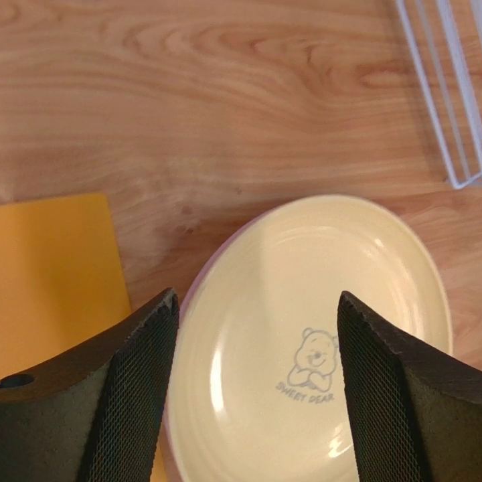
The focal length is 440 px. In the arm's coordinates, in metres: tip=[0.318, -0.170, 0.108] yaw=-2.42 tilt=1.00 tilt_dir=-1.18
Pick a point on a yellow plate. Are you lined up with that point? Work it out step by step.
Yellow plate: pixel (369, 262)
Going straight down, the gripper lands at: (193, 289)
Gap right in the picture ~ 0.125 m
Gap up in the picture ~ 0.015 m
Picture right, in the arm's axes = (cos(yaw), sin(yaw)) = (cos(-2.42), sin(-2.42)) = (-0.751, -0.661)
Picture up, in the arm's axes = (-sin(yaw), cos(yaw)) = (0.661, -0.751)
Move = gap right * picture right + gap up * picture up = 0.125 * (-0.751, -0.661) + 0.015 * (0.661, -0.751) = (-0.084, -0.094) m
Target = tip + move = (0.318, -0.170) + (-0.084, -0.094) = (0.234, -0.264) m
Length of the move = sqrt((-0.084)**2 + (-0.094)**2) = 0.126 m
Lined up (within 0.02 m)? 0.126 >= 0.02, so no
